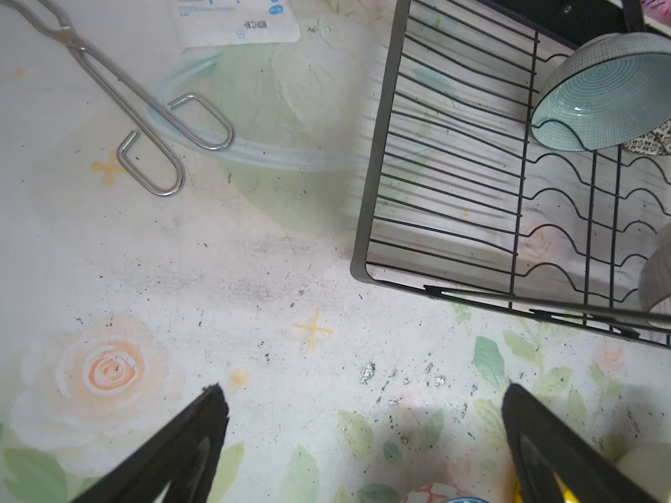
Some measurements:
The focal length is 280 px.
Only counting the approach direction, the dish rack at pixel (500,224) is forward of the fingertip plane by 0.204 m.
Aligning the TCP with the pale teal bowl at pixel (626,81) requires a shift to the right.
Along where the gripper points, the separation between its tips and the pale teal bowl at pixel (626,81) is 0.220 m.
The sideways correction needed to align the end effector with the dish rack at pixel (500,224) is 0.140 m right.
